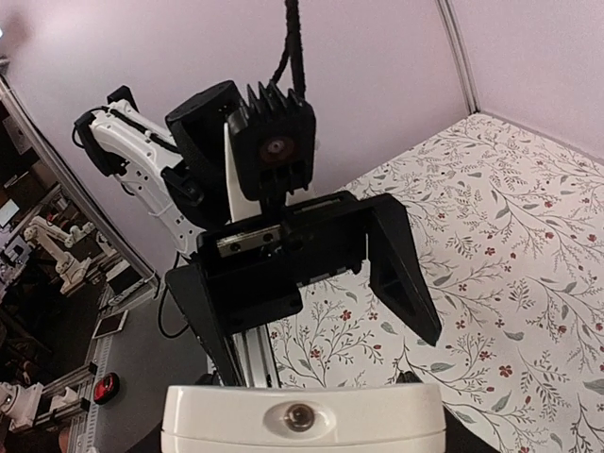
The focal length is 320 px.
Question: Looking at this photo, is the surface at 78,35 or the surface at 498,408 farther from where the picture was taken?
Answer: surface at 78,35

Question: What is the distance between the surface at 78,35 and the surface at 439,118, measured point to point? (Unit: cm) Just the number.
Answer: 91.6

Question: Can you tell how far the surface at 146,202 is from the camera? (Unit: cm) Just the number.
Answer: 47.0

